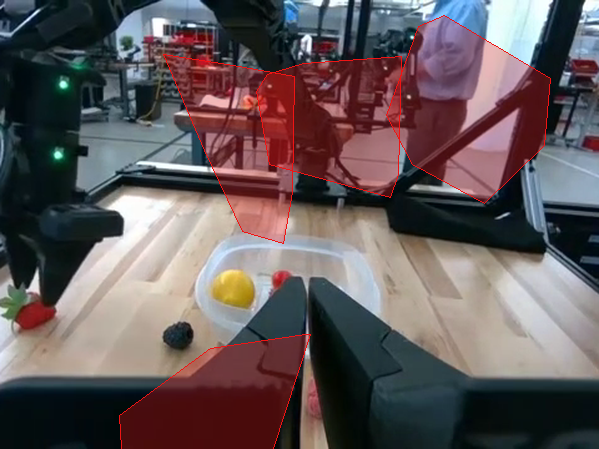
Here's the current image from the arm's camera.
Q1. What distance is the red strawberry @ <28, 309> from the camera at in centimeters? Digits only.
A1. 35.5

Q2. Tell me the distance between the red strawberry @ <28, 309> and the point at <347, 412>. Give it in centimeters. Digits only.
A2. 38.6

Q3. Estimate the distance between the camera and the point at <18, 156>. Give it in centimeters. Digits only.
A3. 28.9

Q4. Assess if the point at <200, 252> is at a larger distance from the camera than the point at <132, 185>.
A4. No

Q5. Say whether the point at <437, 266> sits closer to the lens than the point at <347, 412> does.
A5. No

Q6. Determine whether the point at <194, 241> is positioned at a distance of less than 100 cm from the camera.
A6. Yes

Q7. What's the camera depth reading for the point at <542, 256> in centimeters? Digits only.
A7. 62.7

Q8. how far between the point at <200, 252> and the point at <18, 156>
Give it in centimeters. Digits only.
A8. 26.2

